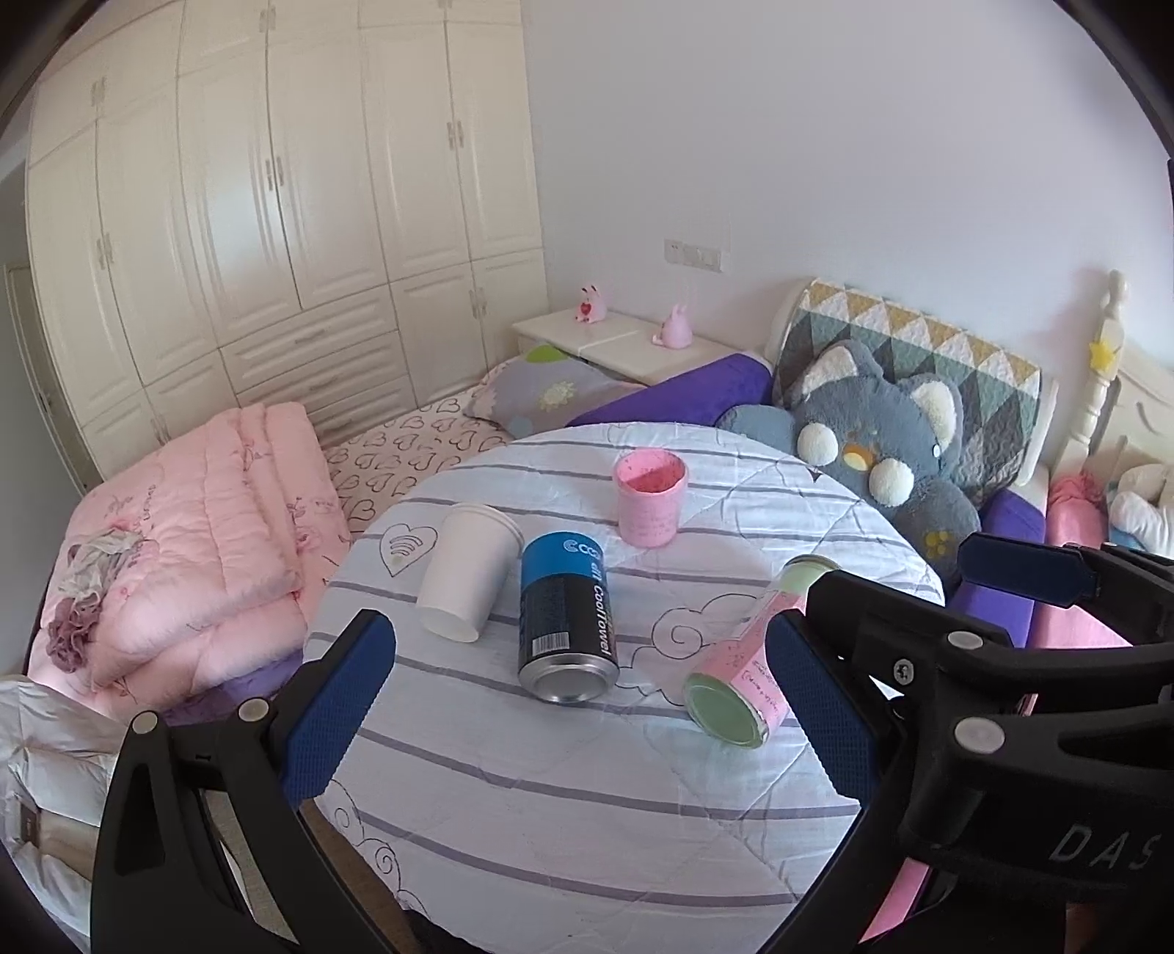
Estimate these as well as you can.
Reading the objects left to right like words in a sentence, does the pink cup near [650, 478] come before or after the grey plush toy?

before

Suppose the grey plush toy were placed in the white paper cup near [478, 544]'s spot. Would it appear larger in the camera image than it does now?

yes

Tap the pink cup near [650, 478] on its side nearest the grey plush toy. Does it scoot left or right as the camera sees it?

left

